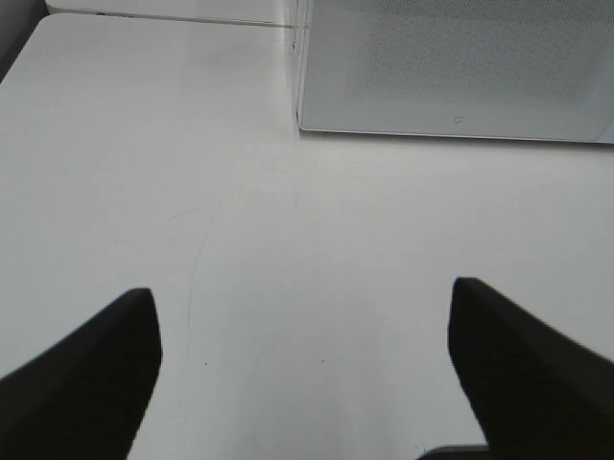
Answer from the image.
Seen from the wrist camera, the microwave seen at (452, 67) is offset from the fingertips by 5.9 inches to the right.
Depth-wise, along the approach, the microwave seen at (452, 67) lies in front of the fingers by 15.0 inches.
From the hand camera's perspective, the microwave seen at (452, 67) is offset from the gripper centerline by 1.4 inches up.
